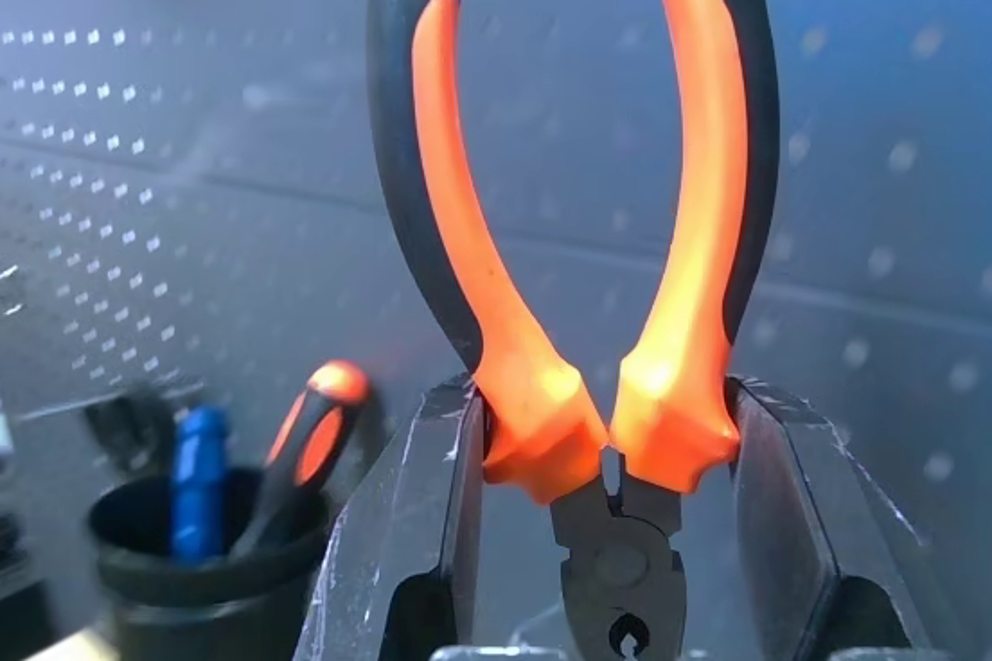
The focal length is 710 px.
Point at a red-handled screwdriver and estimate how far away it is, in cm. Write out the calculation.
Location: (313, 435)
Edges: (272, 449), (328, 477)
Span in the image = sqrt((328 - 272)^2 + (477 - 449)^2) = 63 px
Physical span ≈ 2.5 cm
Distance from the camera = focal length * physical span / span in the image = 710 * 2.5 / 63 = 28.2 cm
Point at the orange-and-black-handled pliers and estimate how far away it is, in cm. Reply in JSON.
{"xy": [673, 430], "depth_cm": 12.5}
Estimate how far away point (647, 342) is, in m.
0.13
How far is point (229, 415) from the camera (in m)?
0.37
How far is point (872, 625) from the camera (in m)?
0.09
